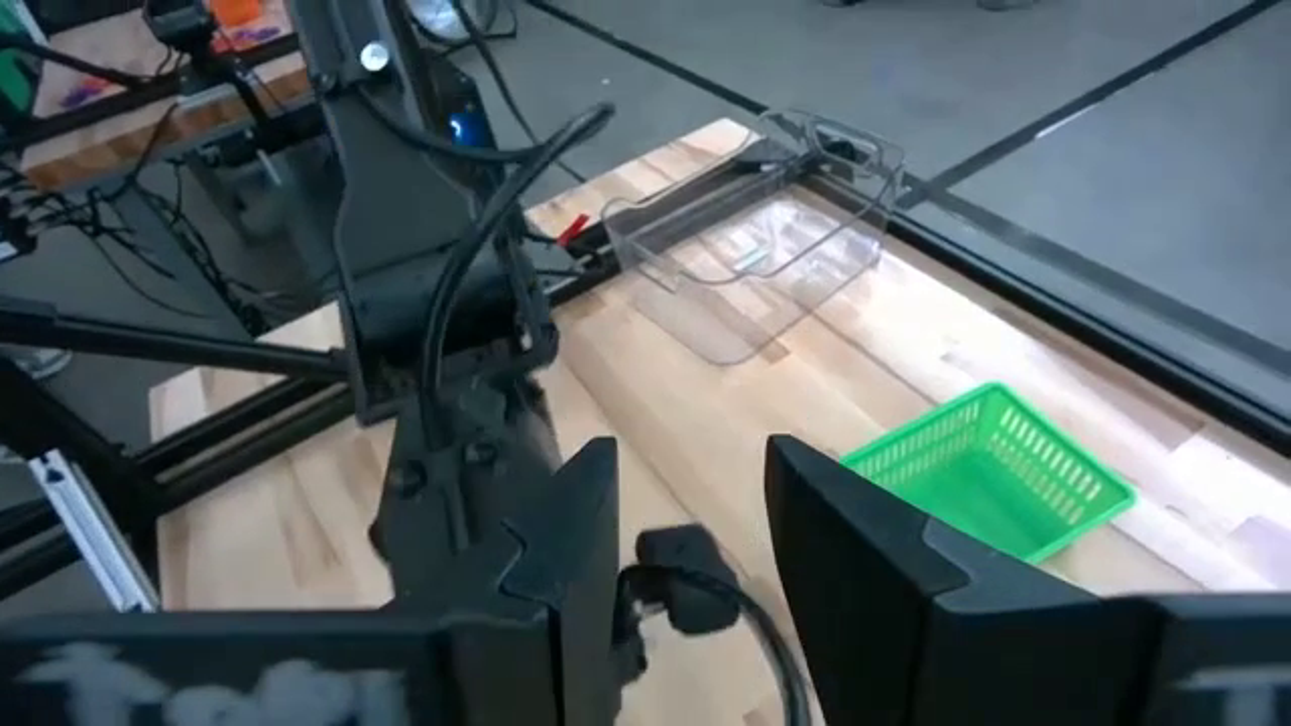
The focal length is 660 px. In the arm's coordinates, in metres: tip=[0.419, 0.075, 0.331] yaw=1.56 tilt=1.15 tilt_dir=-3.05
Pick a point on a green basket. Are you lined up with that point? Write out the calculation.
Green basket: pixel (979, 462)
Spot straight below the gripper: below the image
Error right in the image ≈ 0.163 m
Error up in the image ≈ 0.219 m
Image right, in the arm's axes = (cos(yaw), sin(yaw)) = (cos(1.56), sin(1.56)) = (0.011, 1.000)
Image up, in the arm's axes = (-sin(yaw), cos(yaw)) = (-1.000, 0.011)
Move = error right · image right + error up · image up = 0.163 · (0.011, 1.000) + 0.219 · (-1.000, 0.011) = (-0.217, 0.165) m
Goal = tip + move = (0.419, 0.075) + (-0.217, 0.165) = (0.202, 0.240) m
Distance to move = √((-0.217)² + 0.165²) = 0.273 m
Lined up (within 0.02 m)? 0.273 ≥ 0.02, so no
